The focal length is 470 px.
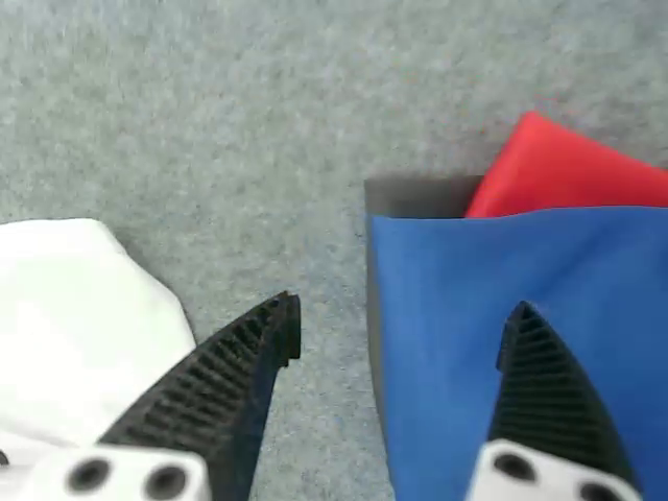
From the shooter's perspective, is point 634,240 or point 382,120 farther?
point 382,120

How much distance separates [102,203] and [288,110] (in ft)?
0.334

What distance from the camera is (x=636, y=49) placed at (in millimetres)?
226

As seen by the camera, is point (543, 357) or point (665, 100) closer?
point (543, 357)

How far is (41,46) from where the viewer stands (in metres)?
0.233

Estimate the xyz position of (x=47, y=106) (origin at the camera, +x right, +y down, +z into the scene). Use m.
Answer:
(-0.137, -0.067, 0.233)

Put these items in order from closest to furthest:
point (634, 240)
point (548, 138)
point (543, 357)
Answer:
1. point (543, 357)
2. point (634, 240)
3. point (548, 138)

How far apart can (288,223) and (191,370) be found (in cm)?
13.9

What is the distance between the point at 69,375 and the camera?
23.4 cm

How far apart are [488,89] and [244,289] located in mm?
153

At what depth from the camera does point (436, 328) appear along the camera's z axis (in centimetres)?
17.9

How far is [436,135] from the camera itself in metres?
0.229

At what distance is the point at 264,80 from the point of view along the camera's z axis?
23.1 cm

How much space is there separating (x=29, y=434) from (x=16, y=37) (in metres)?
0.196

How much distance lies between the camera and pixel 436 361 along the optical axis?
0.179 metres

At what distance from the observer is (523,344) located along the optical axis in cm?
10.6

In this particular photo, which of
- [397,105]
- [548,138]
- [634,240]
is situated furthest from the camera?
[397,105]

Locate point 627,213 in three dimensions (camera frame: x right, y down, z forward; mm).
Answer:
(113, -12, 179)

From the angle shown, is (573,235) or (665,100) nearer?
(573,235)

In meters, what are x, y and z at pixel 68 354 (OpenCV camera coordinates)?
(-0.128, 0.054, 0.235)

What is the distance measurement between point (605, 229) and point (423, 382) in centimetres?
9.0

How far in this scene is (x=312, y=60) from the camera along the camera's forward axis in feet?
0.754

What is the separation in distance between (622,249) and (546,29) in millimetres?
115
